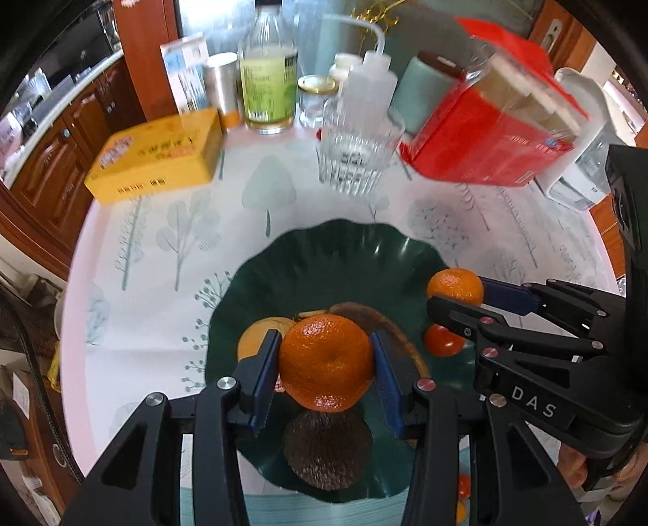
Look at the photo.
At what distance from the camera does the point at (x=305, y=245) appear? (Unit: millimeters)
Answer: 212 mm
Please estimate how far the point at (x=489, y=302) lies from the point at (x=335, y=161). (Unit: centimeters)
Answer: 19.3 cm
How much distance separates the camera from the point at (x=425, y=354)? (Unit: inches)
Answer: 8.0 in
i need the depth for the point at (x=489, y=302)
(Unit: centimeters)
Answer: 14.9 cm
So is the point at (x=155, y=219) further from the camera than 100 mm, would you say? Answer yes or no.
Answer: yes
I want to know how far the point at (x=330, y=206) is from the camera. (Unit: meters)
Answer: 0.259 m
